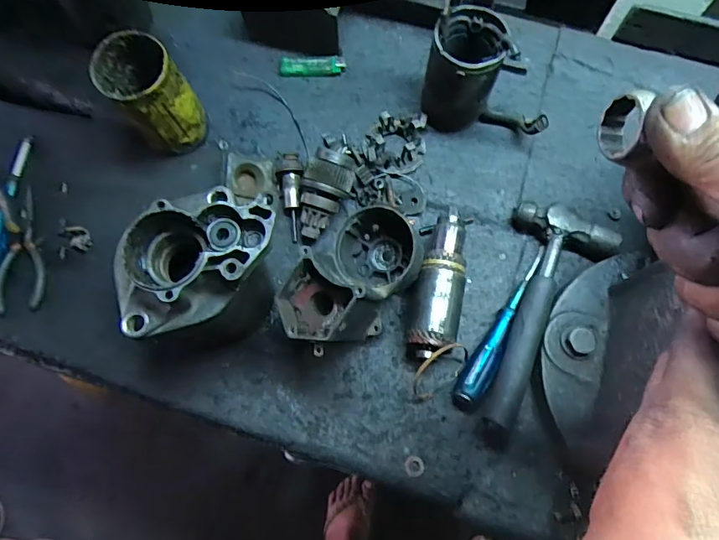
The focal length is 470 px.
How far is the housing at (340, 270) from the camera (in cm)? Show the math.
Endpoints: (409, 217), (315, 355)
True span ≈ 15.8 cm
Span in the image = √((409 - 315)² + (355 - 217)²) = 167 px
Depth = focal length · true span / span in the image = 470 · 15.8 / 167 = 44.5 cm
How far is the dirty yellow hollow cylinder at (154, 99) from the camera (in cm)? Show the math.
Endpoints: (101, 40), (202, 143)
True span ≈ 15.4 cm
Span in the image = √((202 - 101)² + (143 - 40)²) = 144 px
Depth = focal length · true span / span in the image = 470 · 15.4 / 144 = 50.3 cm
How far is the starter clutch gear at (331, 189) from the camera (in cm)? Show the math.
Endpoints: (340, 148), (307, 244)
True span ≈ 11.1 cm
Span in the image = √((340 - 307)² + (244 - 148)²) = 102 px
Depth = focal length · true span / span in the image = 470 · 11.1 / 102 = 51.1 cm
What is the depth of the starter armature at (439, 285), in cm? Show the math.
Endpoints: (452, 209), (427, 358)
True span ≈ 15.3 cm
Span in the image = √((452 - 427)² + (358 - 209)²) = 151 px
Depth = focal length · true span / span in the image = 470 · 15.3 / 151 = 47.6 cm
